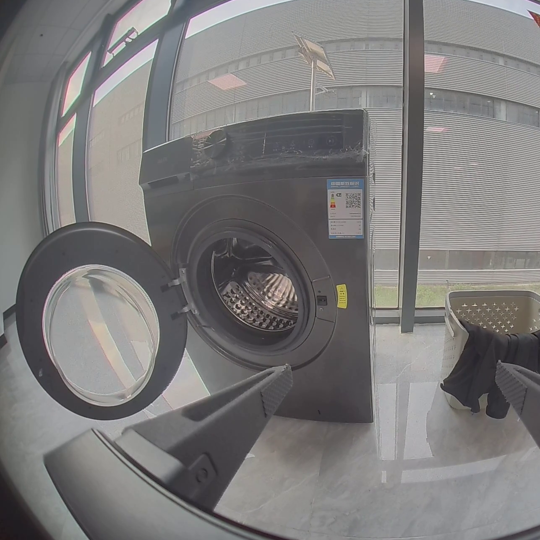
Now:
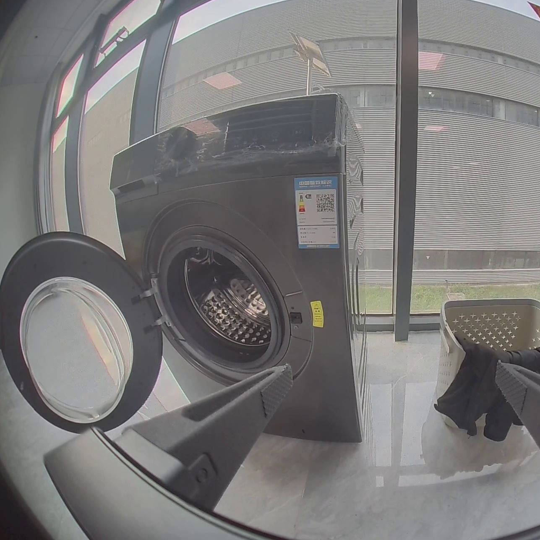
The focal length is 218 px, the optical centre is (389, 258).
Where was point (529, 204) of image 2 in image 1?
[527, 204]
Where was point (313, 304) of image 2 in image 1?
[338, 287]
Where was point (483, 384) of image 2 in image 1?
[484, 363]
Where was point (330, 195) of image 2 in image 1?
[357, 194]
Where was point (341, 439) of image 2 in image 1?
[354, 420]
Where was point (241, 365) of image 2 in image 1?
[265, 347]
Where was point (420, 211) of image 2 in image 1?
[425, 211]
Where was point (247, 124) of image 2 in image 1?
[283, 131]
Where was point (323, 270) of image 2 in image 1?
[349, 257]
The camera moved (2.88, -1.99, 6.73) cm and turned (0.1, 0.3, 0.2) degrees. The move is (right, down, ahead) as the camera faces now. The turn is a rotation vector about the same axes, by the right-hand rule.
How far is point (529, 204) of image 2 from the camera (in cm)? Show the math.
In image 1: (527, 204)
Lens distortion: too large to triangulate
Depth by eye ~ 99.6 cm
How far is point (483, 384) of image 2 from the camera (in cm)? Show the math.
In image 1: (484, 363)
Lens distortion: too large to triangulate
Depth by eye ~ 43.1 cm
